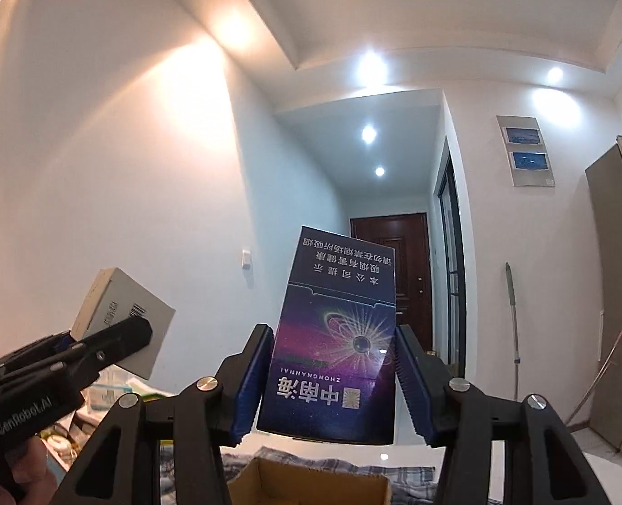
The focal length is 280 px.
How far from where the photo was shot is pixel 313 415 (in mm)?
82

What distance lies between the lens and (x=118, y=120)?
2.385ft

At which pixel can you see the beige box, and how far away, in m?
(119,314), 0.124 m

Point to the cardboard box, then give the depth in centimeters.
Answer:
(312, 498), 30.0 centimeters

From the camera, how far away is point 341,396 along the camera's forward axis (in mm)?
87

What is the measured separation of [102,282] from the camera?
0.124 metres

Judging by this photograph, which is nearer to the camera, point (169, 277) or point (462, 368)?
point (169, 277)

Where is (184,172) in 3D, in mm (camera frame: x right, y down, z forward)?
(-549, -347, 1090)

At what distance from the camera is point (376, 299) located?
114mm

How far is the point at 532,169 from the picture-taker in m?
1.252

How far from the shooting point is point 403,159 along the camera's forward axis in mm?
2781

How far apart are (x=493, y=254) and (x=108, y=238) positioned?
5.759ft

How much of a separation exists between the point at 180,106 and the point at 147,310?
122.7 centimetres

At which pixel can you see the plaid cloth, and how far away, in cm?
[416,477], 35.6 cm

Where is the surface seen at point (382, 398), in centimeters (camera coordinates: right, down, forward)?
(2.5, 5.2, 8.8)

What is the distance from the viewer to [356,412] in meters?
0.084

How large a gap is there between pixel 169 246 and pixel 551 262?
6.358 feet

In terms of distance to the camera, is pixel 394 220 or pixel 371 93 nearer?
pixel 371 93

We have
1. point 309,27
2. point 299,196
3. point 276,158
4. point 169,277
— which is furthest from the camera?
point 299,196

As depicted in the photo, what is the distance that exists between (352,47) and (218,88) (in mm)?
872
